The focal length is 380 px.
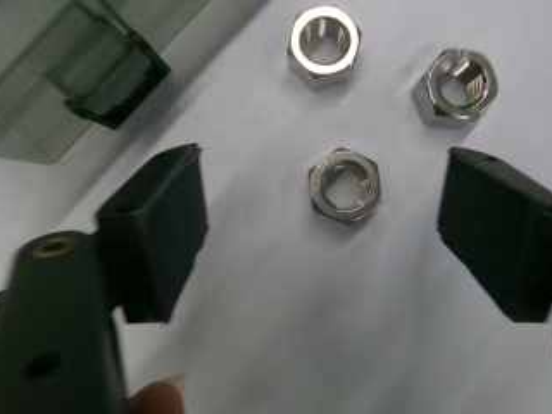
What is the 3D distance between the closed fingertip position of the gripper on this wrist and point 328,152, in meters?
0.020

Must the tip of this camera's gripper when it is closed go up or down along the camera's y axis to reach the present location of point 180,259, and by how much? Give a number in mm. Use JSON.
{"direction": "down", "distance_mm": 17}

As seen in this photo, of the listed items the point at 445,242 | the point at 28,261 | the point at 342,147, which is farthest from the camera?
the point at 342,147

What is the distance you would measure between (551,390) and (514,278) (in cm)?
7.2

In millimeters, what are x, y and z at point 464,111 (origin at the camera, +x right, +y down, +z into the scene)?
(56, -28, 107)

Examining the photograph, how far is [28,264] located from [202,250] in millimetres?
57

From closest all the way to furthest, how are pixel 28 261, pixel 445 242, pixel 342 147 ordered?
pixel 28 261 < pixel 445 242 < pixel 342 147

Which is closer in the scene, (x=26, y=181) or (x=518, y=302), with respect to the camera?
(x=518, y=302)

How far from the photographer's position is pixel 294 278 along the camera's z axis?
12.1 cm

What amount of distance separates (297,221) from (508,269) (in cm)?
6.2

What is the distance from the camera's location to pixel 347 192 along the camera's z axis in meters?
0.120

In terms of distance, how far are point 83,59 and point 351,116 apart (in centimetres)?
7.6

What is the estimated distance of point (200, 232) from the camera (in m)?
0.103

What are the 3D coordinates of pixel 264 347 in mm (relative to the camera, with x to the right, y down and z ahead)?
(-3, 45, 121)

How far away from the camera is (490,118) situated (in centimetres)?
11.7

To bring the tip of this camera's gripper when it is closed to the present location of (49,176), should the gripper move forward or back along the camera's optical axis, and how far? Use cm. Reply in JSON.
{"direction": "forward", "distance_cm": 2.1}

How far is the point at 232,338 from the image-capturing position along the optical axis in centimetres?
12.2

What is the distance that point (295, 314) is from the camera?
12.0cm

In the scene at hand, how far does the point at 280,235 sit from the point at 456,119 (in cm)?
6.5

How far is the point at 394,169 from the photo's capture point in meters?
0.119

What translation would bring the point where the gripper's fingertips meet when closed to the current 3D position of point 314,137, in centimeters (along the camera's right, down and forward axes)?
(0.0, -1.8, 1.4)

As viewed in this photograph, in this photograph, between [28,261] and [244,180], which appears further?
[244,180]

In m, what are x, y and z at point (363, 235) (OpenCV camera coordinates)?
(0.028, 0.009, 0.119)

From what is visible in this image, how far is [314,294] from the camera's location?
12.0 cm

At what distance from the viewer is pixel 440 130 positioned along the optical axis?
0.118 m

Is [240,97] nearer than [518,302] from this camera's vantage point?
No

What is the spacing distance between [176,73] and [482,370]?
13.8 cm
